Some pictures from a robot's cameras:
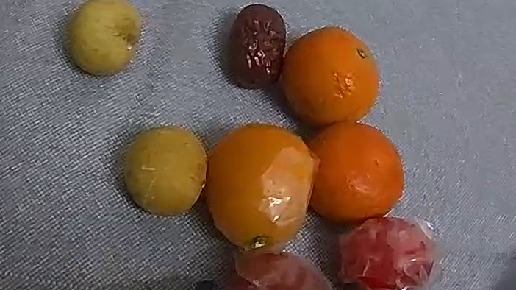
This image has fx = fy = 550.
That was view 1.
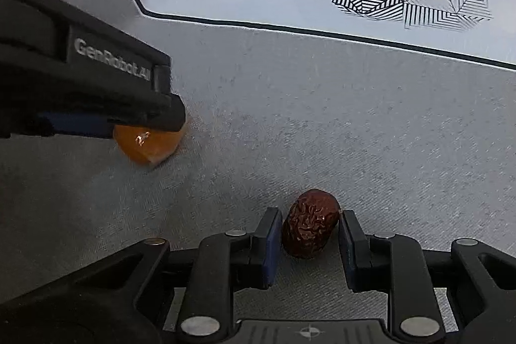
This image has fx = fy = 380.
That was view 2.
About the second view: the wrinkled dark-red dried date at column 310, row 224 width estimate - 1.9 centimeters.
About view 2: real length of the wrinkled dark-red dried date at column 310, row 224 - 3.0 centimeters.
